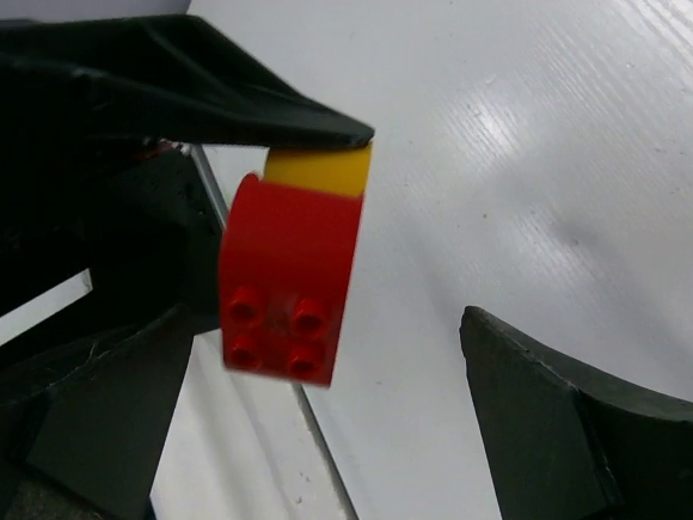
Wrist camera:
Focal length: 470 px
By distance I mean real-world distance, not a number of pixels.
(1) From the spot at pixel [601, 67], how far is the spot at pixel [408, 261]?
Solution: About 18.7 centimetres
(2) How far away does the spot at pixel [408, 261] sit from the point where this was shot?
Solution: About 38.3 centimetres
(3) distance camera the spot at pixel [528, 488]
Solution: About 9.4 centimetres
(4) Could you estimate how far the spot at pixel [601, 67] is from the camera?
Solution: About 26.7 centimetres
(5) Please report the distance between the lens and the spot at pixel [99, 478].
Solution: About 9.2 centimetres
